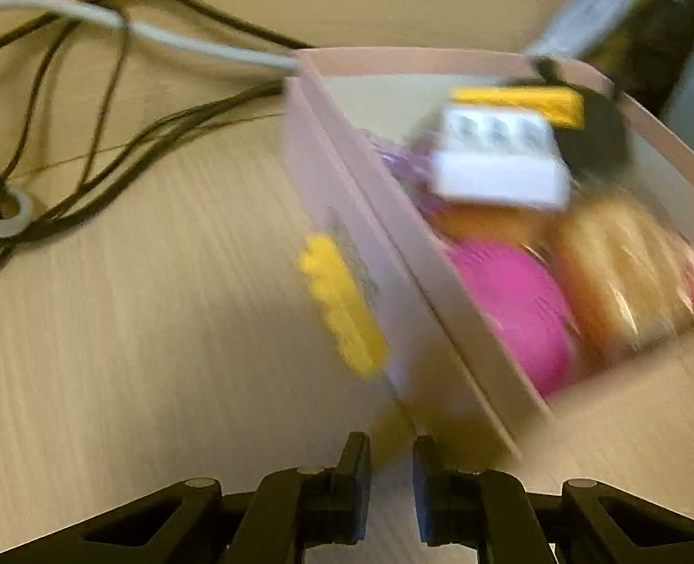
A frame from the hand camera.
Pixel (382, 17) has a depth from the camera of 11 inches.
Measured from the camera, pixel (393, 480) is 7 inches away.
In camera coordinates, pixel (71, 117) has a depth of 9 inches.
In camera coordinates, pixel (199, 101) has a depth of 11 inches.
